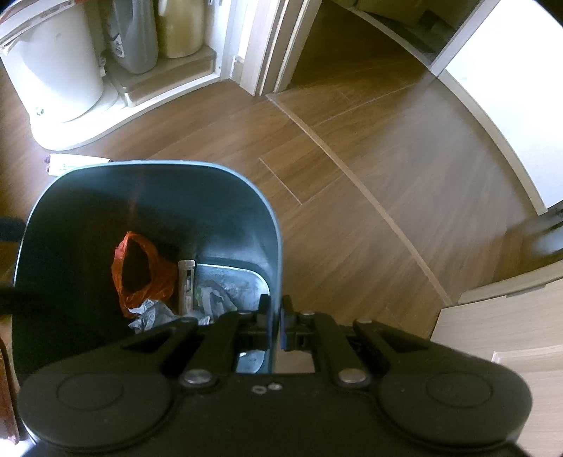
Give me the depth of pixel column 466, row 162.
around 67.3 centimeters
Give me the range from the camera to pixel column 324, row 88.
around 59.8 centimeters
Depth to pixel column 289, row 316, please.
around 11.7 centimeters
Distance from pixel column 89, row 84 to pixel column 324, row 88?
around 59.3 centimeters
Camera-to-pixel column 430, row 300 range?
around 50.2 centimeters
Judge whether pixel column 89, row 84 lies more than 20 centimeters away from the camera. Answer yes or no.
yes
